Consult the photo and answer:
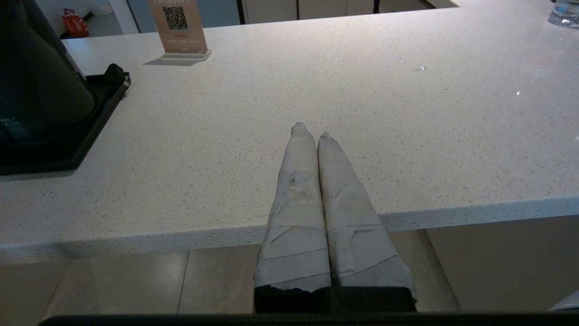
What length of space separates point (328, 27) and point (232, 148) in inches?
17.53

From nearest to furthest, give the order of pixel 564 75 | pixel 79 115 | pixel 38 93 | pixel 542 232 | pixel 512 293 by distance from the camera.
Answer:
pixel 38 93 < pixel 79 115 < pixel 564 75 < pixel 542 232 < pixel 512 293

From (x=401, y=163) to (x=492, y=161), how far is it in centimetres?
11.3

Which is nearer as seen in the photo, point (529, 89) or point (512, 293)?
point (529, 89)

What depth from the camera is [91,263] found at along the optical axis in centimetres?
123.0

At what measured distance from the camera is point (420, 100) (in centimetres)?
45.4

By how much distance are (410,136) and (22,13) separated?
1.647ft

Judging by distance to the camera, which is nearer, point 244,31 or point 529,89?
point 529,89

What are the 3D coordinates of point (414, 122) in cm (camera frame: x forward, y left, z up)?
(41.7, -17.5, 6.3)

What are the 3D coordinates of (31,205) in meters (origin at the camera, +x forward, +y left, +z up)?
(0.345, 0.308, -0.045)

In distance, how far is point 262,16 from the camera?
182.6 cm

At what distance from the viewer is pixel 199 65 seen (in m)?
0.58

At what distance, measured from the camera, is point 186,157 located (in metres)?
0.39

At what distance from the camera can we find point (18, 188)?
0.36 m

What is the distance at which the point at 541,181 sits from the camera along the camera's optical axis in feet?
1.10

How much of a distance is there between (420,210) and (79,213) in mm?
383

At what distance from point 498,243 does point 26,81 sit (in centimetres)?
104.2

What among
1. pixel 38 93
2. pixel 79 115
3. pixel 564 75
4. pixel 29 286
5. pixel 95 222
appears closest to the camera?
pixel 95 222

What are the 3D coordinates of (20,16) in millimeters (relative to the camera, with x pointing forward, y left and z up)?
(342, 318, 177)

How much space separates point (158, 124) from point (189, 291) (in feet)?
2.94

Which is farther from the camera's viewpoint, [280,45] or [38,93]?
[280,45]

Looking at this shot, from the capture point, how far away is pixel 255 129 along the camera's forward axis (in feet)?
1.39

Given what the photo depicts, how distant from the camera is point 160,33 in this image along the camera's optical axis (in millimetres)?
597
